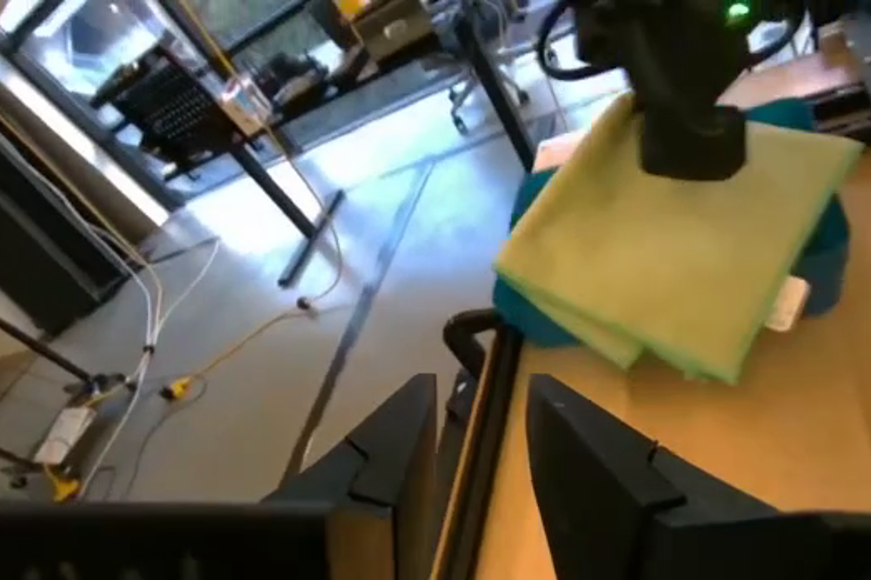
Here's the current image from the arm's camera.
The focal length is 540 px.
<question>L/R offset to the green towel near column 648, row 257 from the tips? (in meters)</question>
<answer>right by 0.134</answer>
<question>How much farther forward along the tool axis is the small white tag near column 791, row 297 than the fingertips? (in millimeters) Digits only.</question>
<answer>223</answer>
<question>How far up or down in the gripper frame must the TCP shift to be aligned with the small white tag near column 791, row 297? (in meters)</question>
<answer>down by 0.055</answer>
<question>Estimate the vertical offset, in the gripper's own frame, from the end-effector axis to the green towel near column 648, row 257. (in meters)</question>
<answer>down by 0.039</answer>
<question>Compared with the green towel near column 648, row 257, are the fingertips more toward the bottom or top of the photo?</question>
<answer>bottom</answer>
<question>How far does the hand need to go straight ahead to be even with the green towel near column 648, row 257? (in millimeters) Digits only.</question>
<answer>261</answer>
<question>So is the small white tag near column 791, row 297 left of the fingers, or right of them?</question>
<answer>right</answer>
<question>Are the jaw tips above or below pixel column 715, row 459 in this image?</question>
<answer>above</answer>
